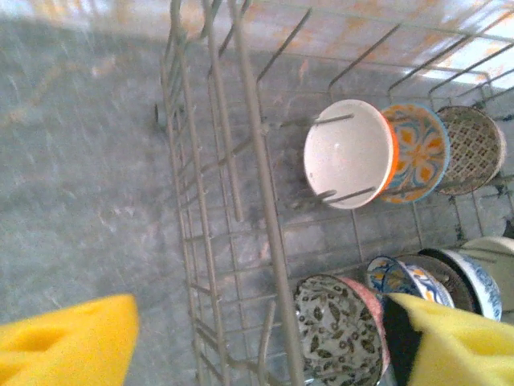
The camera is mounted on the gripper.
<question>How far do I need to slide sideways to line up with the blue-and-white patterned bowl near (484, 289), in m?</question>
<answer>right 0.240</answer>
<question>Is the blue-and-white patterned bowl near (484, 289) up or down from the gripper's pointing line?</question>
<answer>down</answer>
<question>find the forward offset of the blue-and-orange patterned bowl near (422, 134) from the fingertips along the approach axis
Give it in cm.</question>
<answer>29.1</answer>
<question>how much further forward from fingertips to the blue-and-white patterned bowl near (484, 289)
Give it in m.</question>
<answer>0.187</answer>
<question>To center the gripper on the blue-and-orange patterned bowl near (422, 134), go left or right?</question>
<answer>right</answer>
